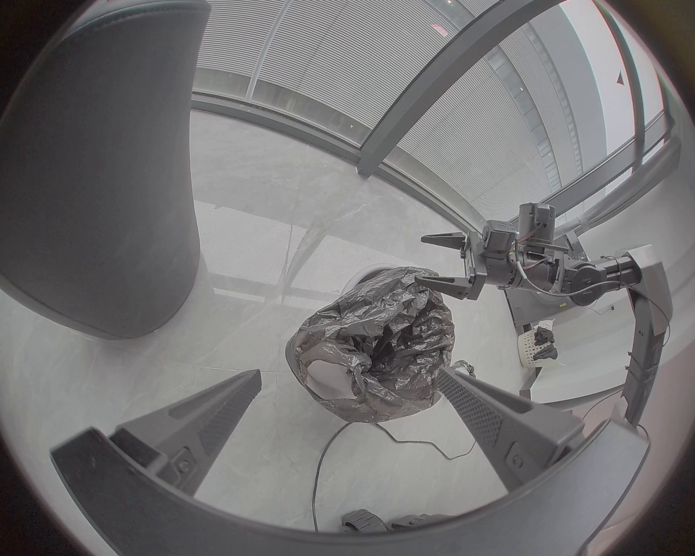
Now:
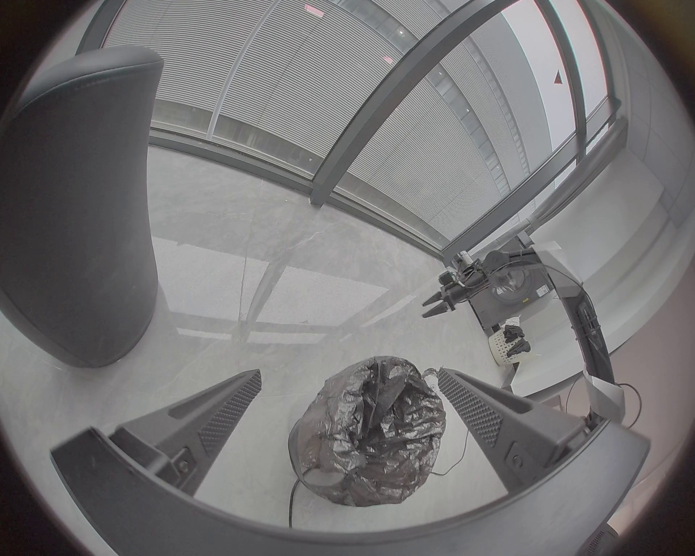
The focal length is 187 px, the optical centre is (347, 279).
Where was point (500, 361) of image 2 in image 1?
[525, 362]
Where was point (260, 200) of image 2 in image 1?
[306, 167]
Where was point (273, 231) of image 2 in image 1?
[320, 200]
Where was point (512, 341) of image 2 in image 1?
[541, 345]
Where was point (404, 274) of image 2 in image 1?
[447, 257]
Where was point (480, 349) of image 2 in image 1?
[508, 346]
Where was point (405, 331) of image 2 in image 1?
hidden
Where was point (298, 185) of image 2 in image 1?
[346, 153]
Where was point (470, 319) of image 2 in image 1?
[504, 312]
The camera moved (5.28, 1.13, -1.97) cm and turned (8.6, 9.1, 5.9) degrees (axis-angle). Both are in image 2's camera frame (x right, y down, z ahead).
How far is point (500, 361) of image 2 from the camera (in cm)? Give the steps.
Same point in image 1: (525, 362)
Lens distortion: too large to triangulate
Estimated depth ≈ 123.3 cm
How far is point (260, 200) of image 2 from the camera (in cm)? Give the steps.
Same point in image 1: (306, 167)
Lens distortion: too large to triangulate
Estimated depth ≈ 71.0 cm
